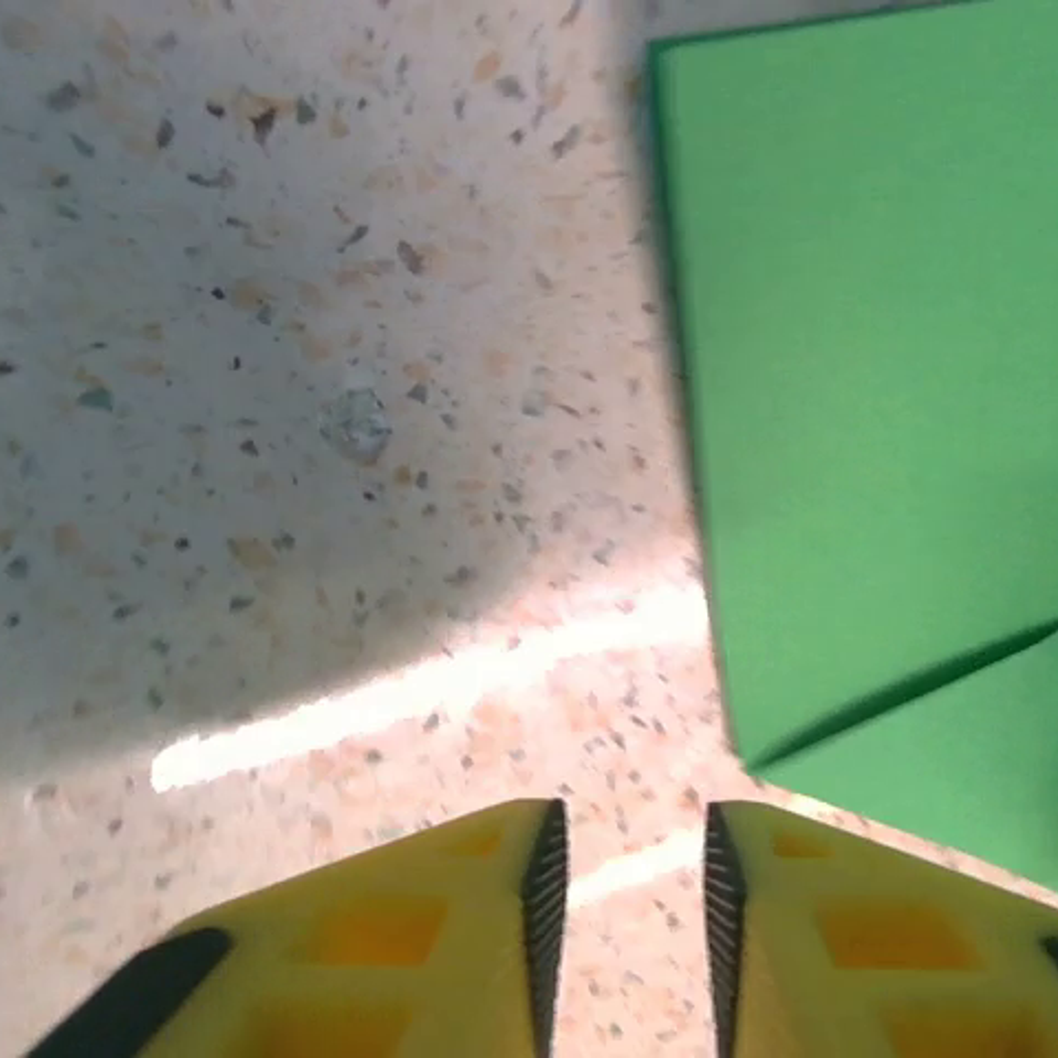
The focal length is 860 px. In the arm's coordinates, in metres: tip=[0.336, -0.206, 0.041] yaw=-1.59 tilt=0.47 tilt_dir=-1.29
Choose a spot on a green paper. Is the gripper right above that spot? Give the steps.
Green paper: at (964, 225)
Going straight down, the gripper lands at: (538, 705)
Gap right in the image ≈ 0.067 m
Gap up in the image ≈ 0.063 m
Image right, in the arm's axes = (cos(yaw), sin(yaw)) = (cos(-1.59), sin(-1.59)) = (-0.019, -1.000)
Image up, in the arm's axes = (-sin(yaw), cos(yaw)) = (1.000, -0.019)
Move = gap right × image right + gap up × image up = 0.067 × (-0.019, -1.000) + 0.063 × (1.000, -0.019) = (0.062, -0.068) m
Goal = tip + move = (0.336, -0.206) + (0.062, -0.068) = (0.398, -0.274) m
Length of the move = √(0.062² + (-0.068)²) = 0.092 m
Lined up (within 0.02 m)? 0.092 ≥ 0.02, so no
